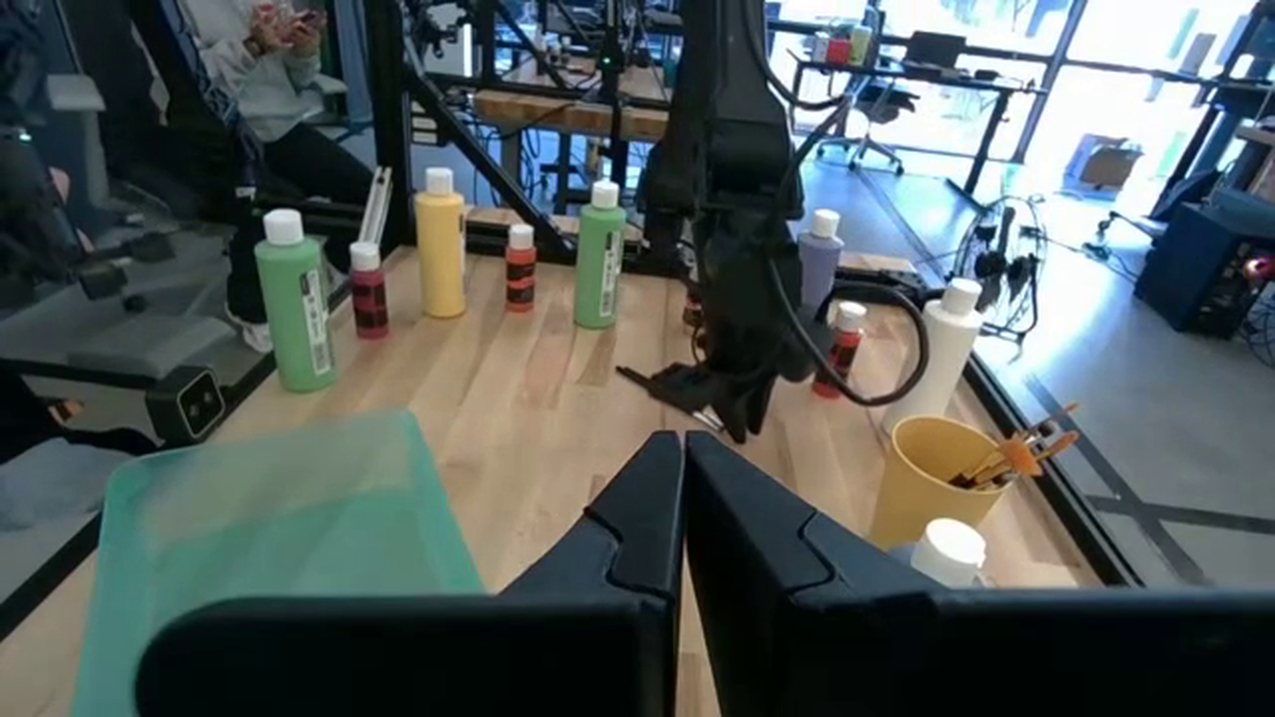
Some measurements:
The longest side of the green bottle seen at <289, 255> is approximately 0.16 m.
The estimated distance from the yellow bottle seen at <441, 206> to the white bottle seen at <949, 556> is 0.55 m.
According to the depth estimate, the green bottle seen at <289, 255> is 0.53 m from the camera.
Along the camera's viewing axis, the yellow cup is 0.48 m out.
